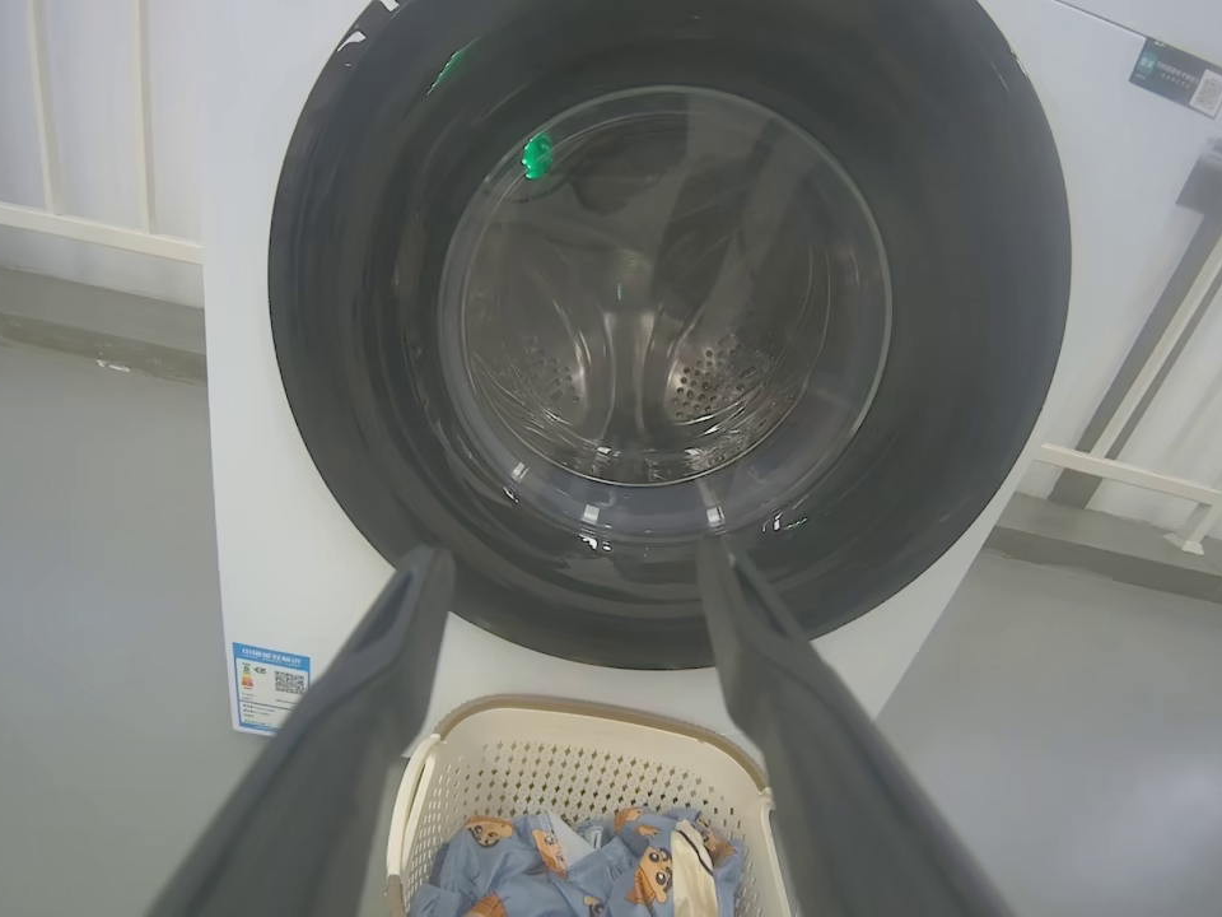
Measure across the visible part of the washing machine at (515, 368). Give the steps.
True size: about 57.7 cm
Endpoints: (209, 368), (1083, 368)
Size in the image = 1083 - 209 = 874 px
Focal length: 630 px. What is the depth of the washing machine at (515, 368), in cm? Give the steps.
Distance = focal length * true size / size in the image = 630 * 57.7 / 874 = 41.6 cm
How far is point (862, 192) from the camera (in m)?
0.352
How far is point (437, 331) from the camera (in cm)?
40.3
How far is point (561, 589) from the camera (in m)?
0.452
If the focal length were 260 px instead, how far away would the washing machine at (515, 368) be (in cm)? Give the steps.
Distance = focal length * true size / size in the image = 260 * 57.7 / 874 = 17.2 cm
